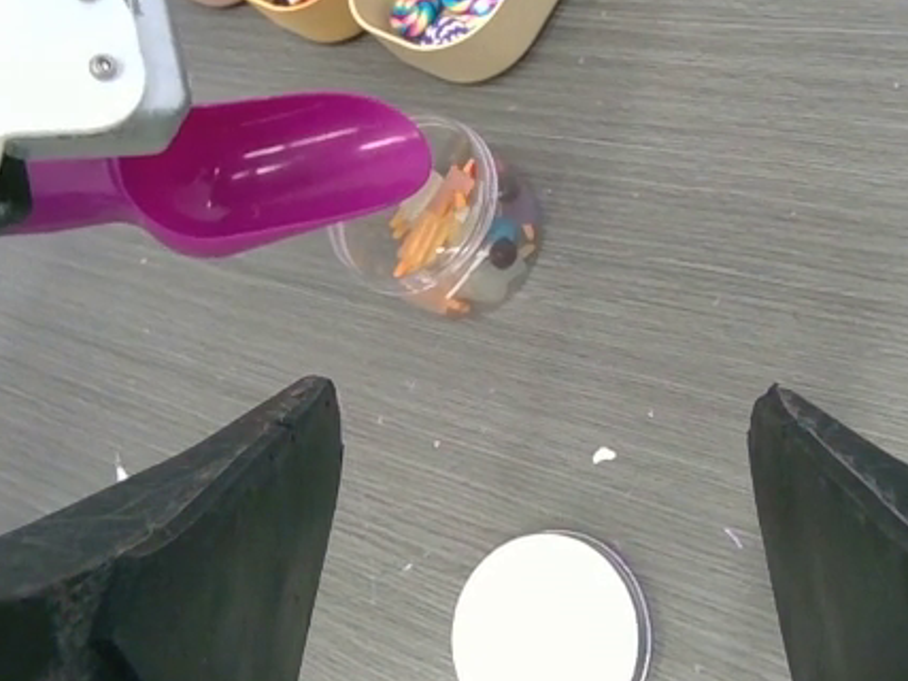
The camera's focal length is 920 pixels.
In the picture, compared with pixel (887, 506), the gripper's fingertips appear higher.
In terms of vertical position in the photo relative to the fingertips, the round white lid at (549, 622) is further down.
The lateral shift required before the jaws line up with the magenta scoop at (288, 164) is 4.2 inches left.
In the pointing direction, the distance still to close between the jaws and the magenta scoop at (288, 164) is 7.9 inches.
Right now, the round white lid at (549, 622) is 9.8 inches from the gripper tips.
